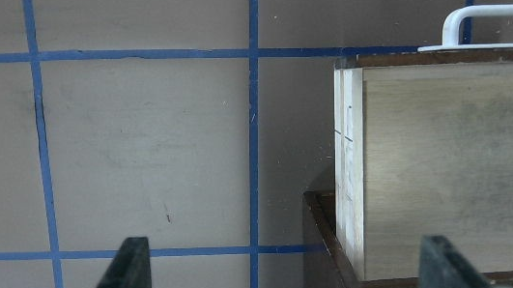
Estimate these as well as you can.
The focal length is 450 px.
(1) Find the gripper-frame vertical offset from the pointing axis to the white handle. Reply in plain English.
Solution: It's 7.8 cm up.
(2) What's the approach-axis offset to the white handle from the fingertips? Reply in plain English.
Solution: 21.6 cm forward.
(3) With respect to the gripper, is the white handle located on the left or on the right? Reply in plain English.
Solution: Right, judging by the image.
